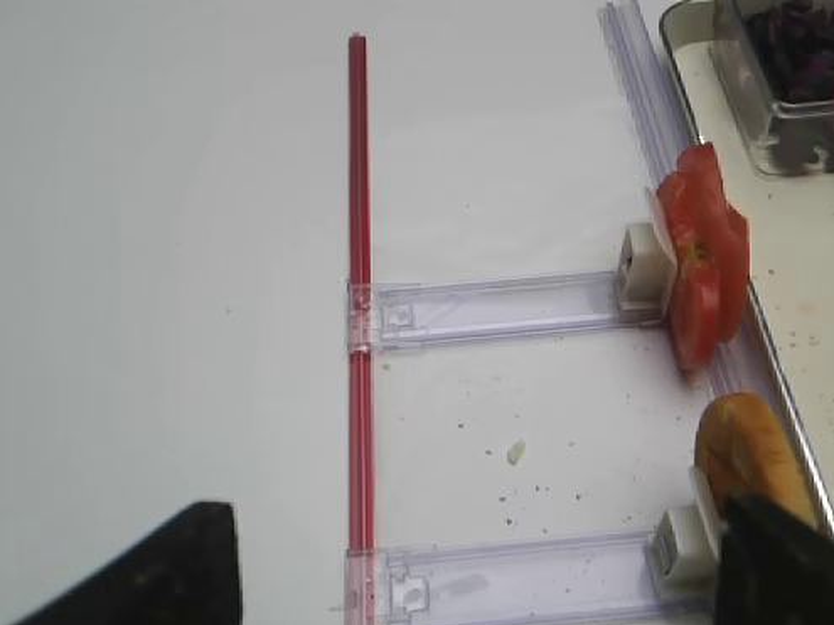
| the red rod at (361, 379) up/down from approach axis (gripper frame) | Down: 7.3 centimeters |
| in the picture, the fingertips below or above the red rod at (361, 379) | Below |
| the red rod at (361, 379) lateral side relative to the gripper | Left |
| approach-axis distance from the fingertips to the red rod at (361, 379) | 24.7 centimeters |
